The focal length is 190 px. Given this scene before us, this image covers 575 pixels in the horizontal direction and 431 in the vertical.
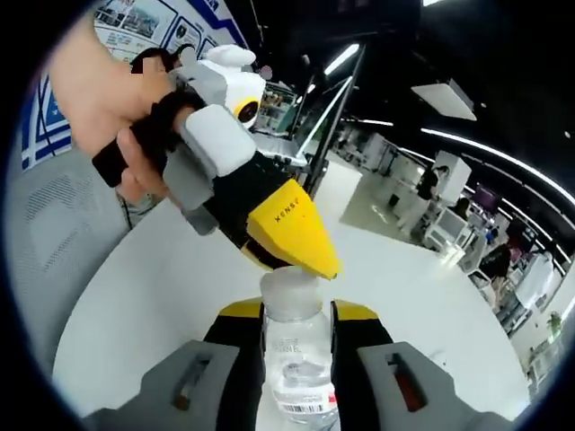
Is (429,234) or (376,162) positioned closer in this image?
(429,234)

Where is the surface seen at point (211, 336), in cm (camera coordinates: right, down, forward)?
(-3.6, 4.9, 6.2)

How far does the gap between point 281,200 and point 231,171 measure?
25 mm

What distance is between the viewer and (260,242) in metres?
0.083

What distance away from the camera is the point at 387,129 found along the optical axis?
15.061 ft

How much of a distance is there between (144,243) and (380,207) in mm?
4473

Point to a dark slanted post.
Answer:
[339, 122]

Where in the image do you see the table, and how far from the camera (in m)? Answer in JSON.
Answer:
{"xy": [153, 269], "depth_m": 0.211}

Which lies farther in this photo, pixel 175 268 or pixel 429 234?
pixel 429 234

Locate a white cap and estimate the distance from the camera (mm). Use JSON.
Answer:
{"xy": [289, 289], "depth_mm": 91}

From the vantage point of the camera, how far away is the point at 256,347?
62mm

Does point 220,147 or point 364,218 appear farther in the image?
point 364,218

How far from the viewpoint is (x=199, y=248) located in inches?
11.43

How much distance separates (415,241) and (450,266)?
277.8cm

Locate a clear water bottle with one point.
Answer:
(296, 359)

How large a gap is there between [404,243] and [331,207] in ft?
4.632

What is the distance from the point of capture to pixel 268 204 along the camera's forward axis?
0.249 ft

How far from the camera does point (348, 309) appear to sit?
0.300 feet

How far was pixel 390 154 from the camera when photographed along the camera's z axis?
487.2cm

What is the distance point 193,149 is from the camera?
0.068 meters

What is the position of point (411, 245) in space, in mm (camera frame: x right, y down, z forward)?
(452, 110, 652)
